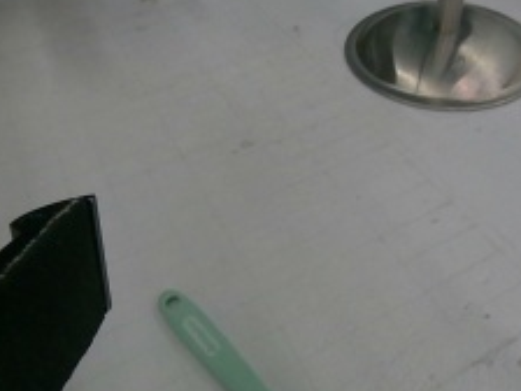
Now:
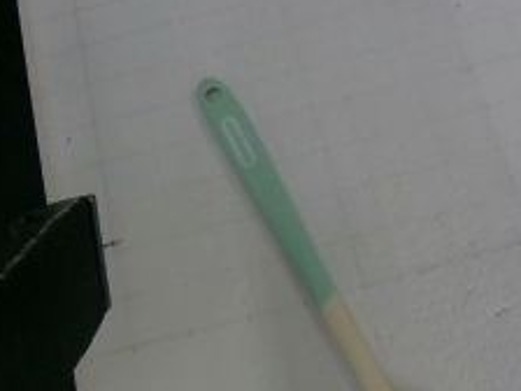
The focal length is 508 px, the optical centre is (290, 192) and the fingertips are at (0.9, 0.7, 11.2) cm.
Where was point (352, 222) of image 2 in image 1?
[319, 385]
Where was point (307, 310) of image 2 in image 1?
out of view
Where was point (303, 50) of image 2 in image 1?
[244, 253]
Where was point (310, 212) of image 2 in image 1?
[279, 386]
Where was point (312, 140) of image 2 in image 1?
[267, 322]
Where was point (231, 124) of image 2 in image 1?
[192, 322]
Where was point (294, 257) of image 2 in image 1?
out of view
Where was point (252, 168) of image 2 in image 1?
[217, 356]
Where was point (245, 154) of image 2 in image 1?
[209, 345]
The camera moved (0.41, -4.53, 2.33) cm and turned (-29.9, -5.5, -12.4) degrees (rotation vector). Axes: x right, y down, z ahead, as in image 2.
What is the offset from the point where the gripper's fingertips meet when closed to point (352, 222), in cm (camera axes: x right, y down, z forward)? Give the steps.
Same point in image 1: (319, 385)
Lens distortion: small
Corrected for the turn = (319, 385) rotated by (29.9, 5.5, 12.4) degrees = (354, 120)
Disparity in y = 120 - 222 = -102 px
Pixels from centre = 120 - 192 = -72 px
Depth = (focal length · move down - pixels from centre · move ahead) / disparity = (508 · (-4.53) - (-72) · 2.33) / (-102) = (-2301.24 - (-167.76)) / (-102) = -2133.48 / (-102) = 20.9 cm
Right of the camera = (x - centre x) · depth / focal length = (352 - 290) · 20.9 / 508 = 2.6 cm
Down from the camera = (y - centre y) · depth / focal length = (222 - 192) · 20.9 / 508 = 1.2 cm
From the fingertips = (right, down, depth) - fingertips = (2.6, 1.2, 20.9) - (0.9, 0.7, 11.2) = (1.7, 0.5, 9.7) cm
Between the fingers? no
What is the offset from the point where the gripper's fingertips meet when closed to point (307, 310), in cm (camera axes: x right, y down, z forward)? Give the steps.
Same point in image 1: out of view, so can't triangulate
Estimated depth ≈ 20.1 cm
Right of the camera = (x - centre x) · depth / focal length = (307 - 290) · 20.1 / 508 = 0.7 cm
Down from the camera = (y - centre y) · depth / focal length = (310 - 192) · 20.1 / 508 = 4.7 cm
From the fingertips = (right, down, depth) - fingertips = (0.7, 4.7, 20.1) - (0.9, 0.7, 11.2) = (-0.2, 4.0, 8.9) cm
Between the fingers? no
